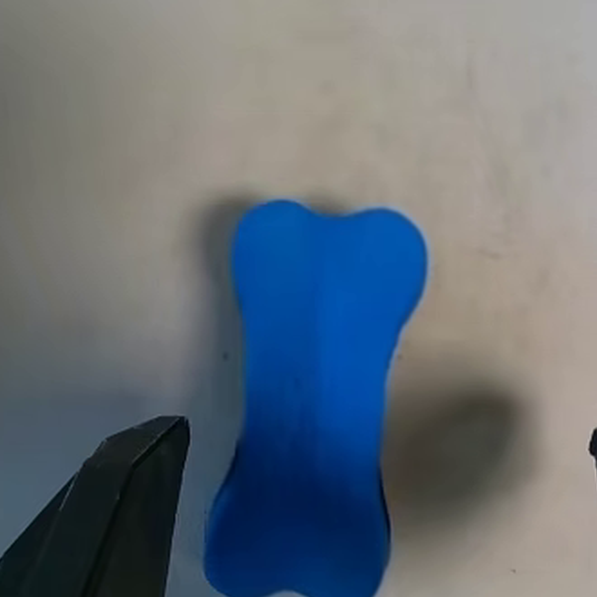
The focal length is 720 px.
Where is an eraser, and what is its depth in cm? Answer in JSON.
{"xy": [310, 409], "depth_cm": 11.6}
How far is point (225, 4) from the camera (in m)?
0.12
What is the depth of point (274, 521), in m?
0.12
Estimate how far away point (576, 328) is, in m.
0.13
